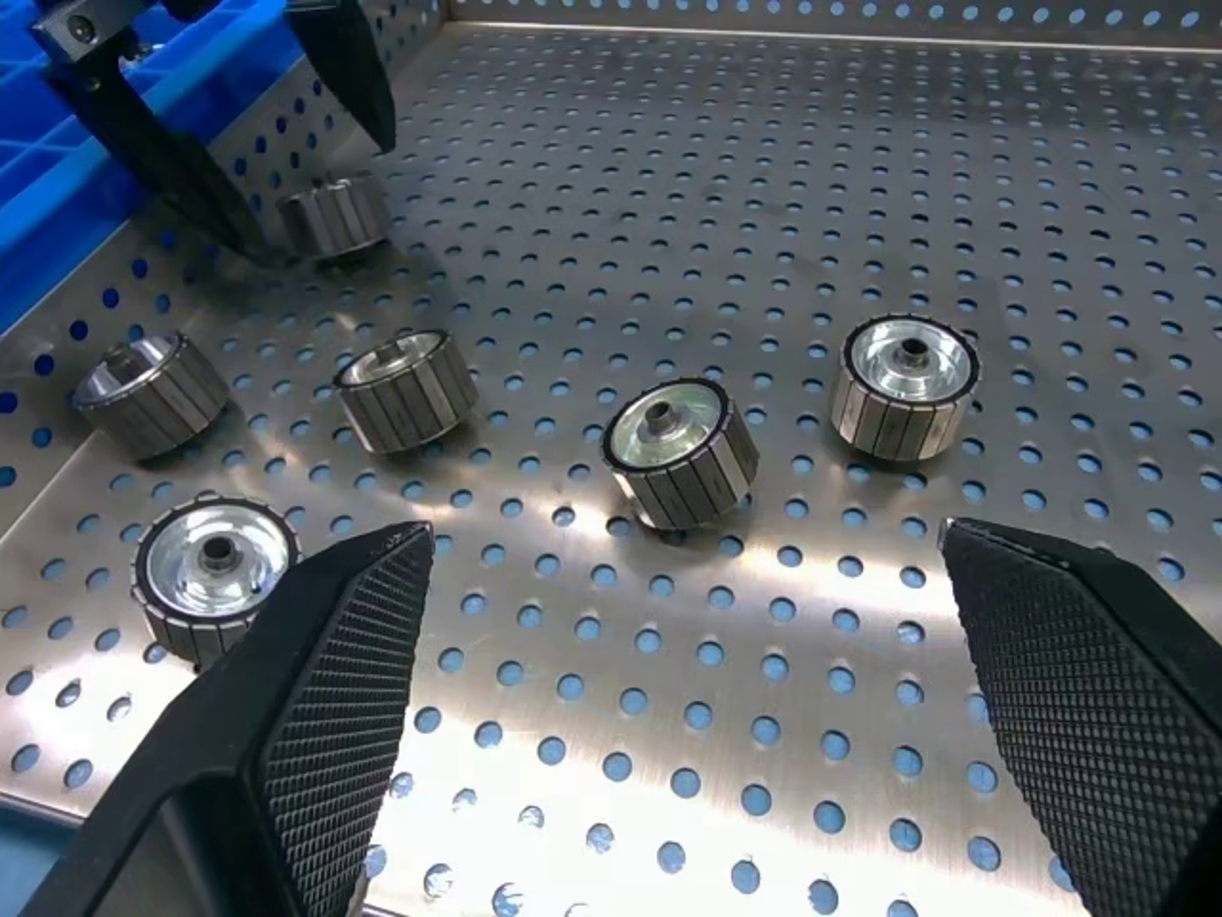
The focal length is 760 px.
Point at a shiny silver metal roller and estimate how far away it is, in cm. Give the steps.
Position in the image: (333, 220)
Opposite edges: (289, 236), (385, 202)
Span in the image = √((385 - 289)² + (236 - 202)²) = 102 px
Physical span ≈ 4.1 cm
Depth = focal length · physical span / span in the image = 760 · 4.1 / 102 = 30.5 cm
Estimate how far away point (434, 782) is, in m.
0.180
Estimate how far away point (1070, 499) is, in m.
0.216
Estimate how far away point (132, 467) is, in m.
0.255
